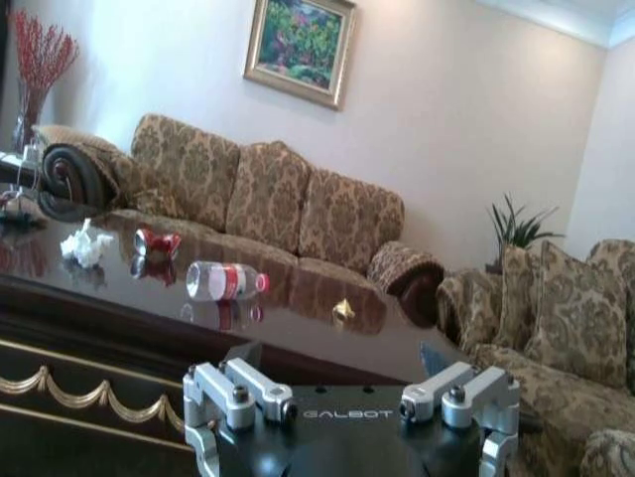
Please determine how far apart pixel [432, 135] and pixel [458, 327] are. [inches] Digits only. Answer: 60.2
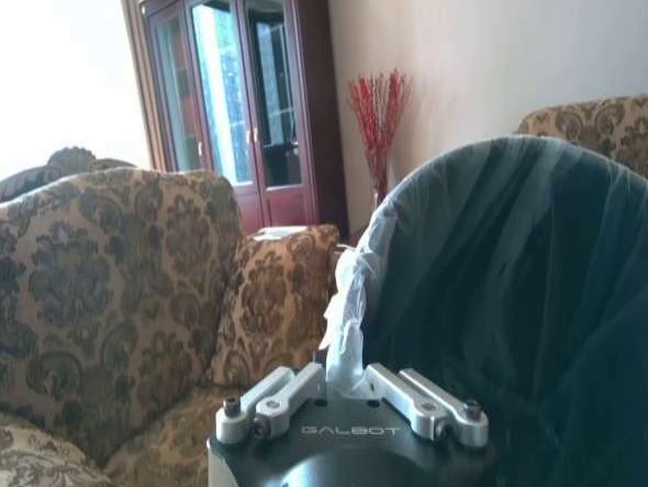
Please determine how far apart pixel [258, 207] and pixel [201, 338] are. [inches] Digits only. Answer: 58.0
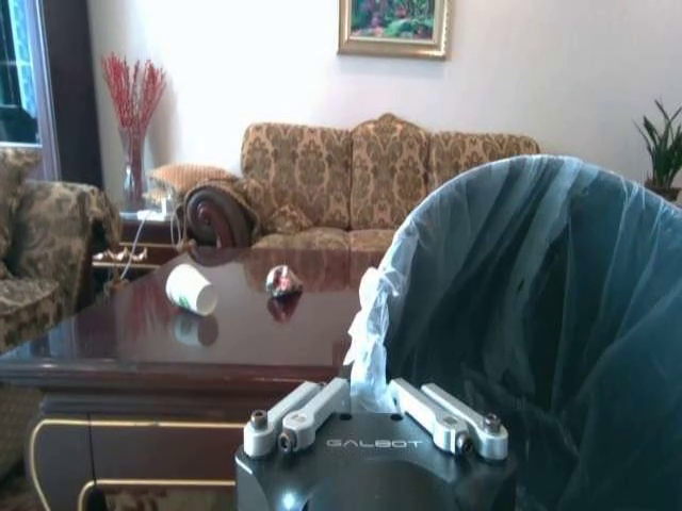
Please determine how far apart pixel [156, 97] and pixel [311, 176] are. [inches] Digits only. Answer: 49.0
